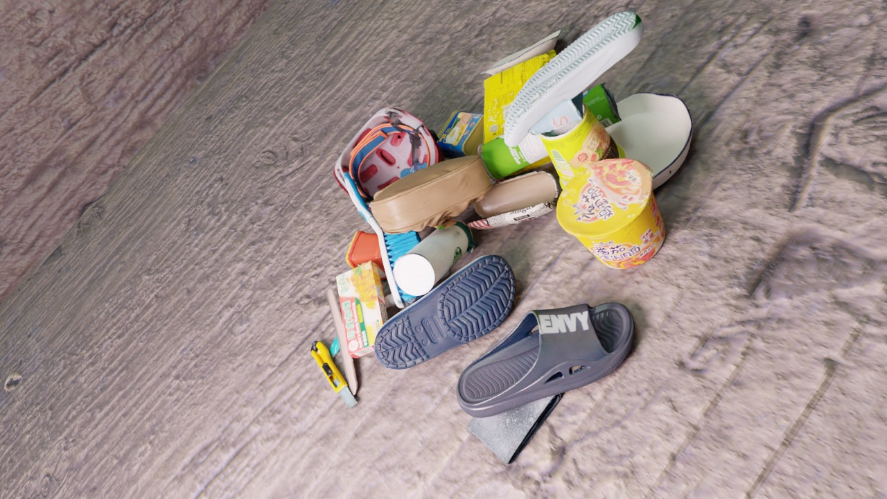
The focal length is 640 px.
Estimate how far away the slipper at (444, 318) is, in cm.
101.4
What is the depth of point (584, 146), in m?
0.911
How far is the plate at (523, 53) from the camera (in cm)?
130.3
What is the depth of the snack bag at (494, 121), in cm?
119.3
